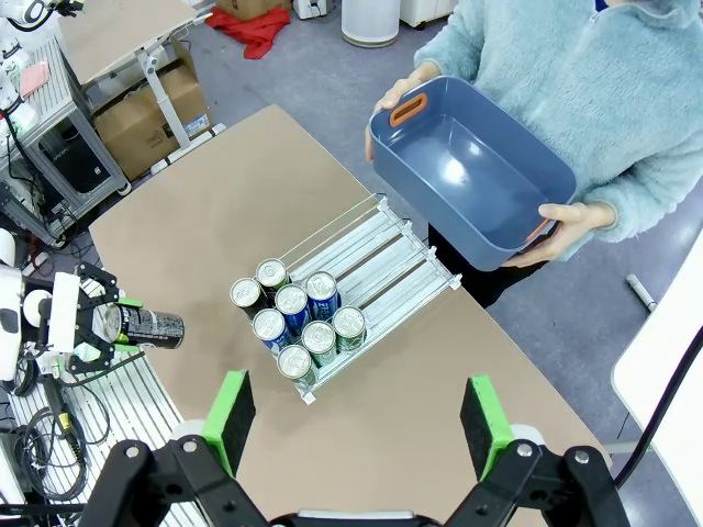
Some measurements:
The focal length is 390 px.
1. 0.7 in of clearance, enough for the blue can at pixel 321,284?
Nope.
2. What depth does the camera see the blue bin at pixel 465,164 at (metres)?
About 0.627 m.
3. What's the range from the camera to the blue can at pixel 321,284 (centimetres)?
About 63.2 cm.
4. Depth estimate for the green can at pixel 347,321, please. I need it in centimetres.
About 60.6 cm.
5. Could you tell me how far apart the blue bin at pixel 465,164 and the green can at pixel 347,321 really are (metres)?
About 0.325 m.
